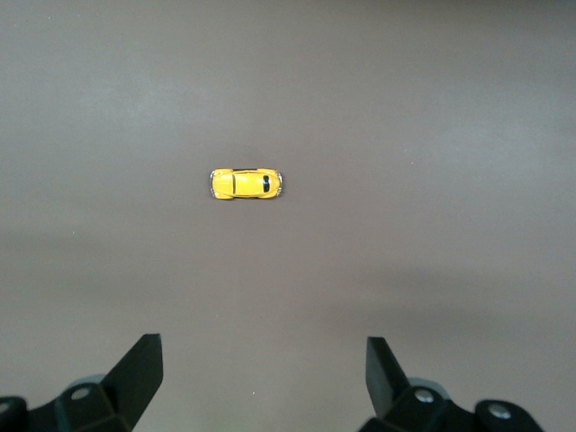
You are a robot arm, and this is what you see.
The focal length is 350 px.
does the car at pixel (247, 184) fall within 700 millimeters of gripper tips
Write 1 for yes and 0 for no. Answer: 1
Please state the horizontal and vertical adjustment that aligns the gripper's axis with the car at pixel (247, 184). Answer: left: 50 millimeters / up: 67 millimeters
